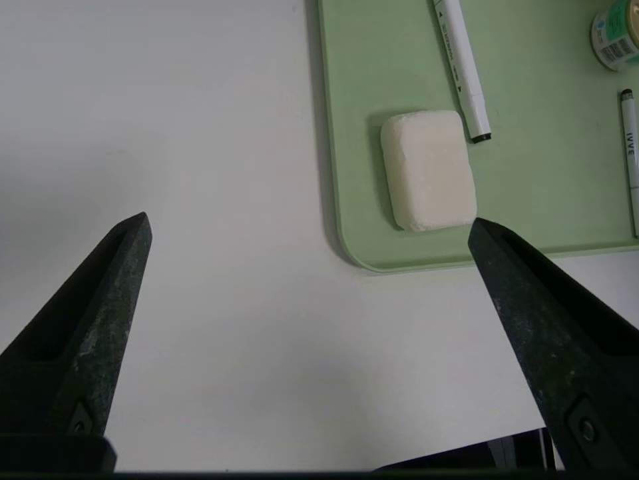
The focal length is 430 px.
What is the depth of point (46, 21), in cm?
26.9
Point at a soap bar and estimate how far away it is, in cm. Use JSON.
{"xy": [423, 137], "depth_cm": 30.6}
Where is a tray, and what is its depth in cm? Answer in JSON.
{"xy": [550, 162], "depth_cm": 37.0}
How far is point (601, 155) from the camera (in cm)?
38.7
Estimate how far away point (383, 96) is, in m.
0.330
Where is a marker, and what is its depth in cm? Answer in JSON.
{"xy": [626, 97], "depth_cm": 39.5}
